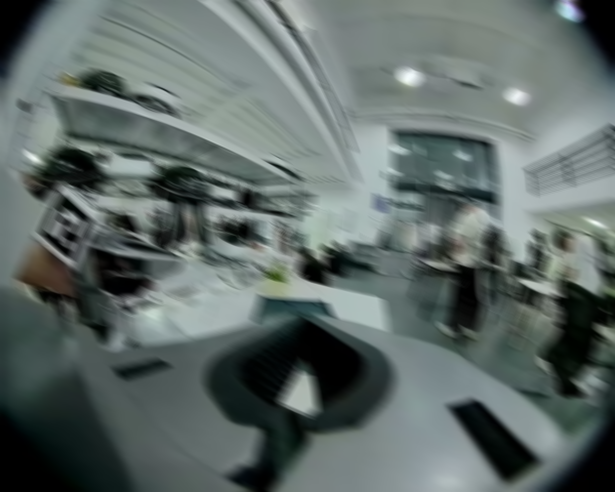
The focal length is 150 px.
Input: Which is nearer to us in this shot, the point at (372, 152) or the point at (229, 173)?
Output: the point at (229, 173)
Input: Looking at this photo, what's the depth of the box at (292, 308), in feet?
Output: around 1.7 feet
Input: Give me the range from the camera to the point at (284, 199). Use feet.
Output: around 18.3 feet
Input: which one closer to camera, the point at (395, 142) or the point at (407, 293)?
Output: the point at (407, 293)
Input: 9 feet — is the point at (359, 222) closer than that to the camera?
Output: no
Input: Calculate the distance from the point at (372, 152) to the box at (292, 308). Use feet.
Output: around 17.1 feet
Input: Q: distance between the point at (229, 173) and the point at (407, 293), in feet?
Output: around 11.6 feet
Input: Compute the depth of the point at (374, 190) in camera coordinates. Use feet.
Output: around 14.0 feet
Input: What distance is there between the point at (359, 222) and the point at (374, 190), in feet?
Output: around 3.6 feet
